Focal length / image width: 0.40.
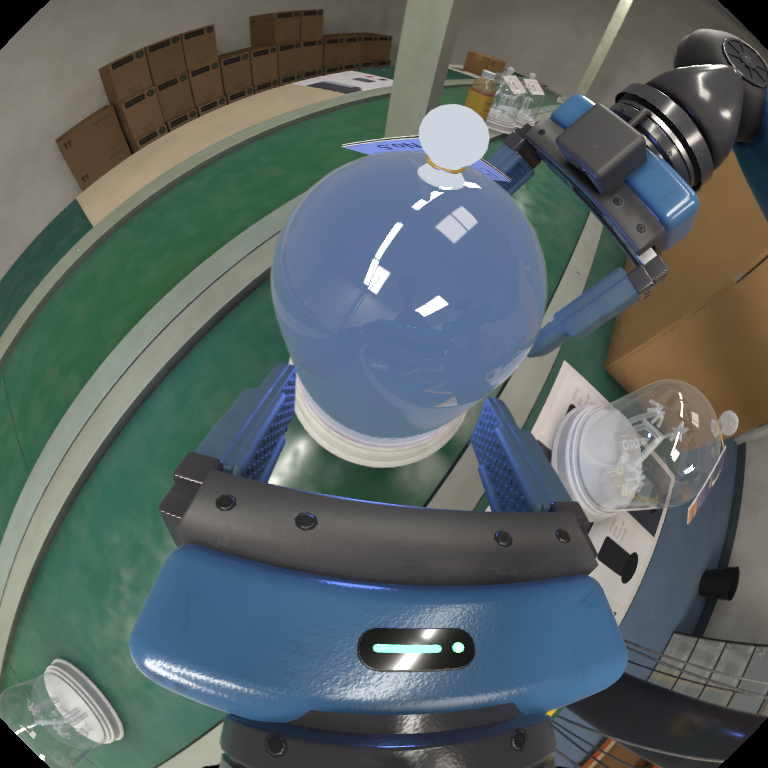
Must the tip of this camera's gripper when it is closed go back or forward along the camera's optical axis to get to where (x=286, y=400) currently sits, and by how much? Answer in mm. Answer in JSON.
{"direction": "back", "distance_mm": 22}

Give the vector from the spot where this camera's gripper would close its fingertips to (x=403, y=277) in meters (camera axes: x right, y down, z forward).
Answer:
(0.003, -0.043, -0.064)

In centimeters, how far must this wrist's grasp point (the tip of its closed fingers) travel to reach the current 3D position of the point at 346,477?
18.6

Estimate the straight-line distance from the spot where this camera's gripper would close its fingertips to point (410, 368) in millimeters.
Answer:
53

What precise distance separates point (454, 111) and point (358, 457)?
8.74 inches

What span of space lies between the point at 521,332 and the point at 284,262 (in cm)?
9.5

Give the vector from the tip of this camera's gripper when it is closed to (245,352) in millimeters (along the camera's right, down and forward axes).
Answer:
(-171, -49, 193)

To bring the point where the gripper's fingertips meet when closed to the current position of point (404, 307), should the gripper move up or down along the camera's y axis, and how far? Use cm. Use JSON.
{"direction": "up", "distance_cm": 3.4}

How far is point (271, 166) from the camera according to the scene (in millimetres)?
490

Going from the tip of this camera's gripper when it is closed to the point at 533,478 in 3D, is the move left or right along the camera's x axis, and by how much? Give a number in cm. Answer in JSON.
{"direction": "right", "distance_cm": 5.0}

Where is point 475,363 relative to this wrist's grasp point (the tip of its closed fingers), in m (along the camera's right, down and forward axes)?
(0.030, -0.018, -0.048)

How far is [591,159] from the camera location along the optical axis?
0.285 ft

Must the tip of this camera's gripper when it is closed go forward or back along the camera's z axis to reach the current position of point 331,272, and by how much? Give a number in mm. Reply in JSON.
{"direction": "back", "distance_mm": 59}

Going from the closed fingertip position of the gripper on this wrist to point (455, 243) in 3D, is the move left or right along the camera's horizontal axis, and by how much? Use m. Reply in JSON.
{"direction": "right", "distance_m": 0.020}

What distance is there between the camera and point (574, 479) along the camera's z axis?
30.0 cm

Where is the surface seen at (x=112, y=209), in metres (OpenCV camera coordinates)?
(-0.606, -0.390, 0.411)

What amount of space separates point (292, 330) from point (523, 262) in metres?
0.09

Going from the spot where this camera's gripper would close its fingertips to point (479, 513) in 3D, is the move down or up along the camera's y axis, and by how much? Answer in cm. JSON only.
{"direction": "down", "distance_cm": 2.0}

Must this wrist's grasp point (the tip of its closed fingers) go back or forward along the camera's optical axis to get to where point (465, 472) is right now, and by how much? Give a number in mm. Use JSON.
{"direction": "forward", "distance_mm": 170}

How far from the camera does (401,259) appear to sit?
0.09 meters
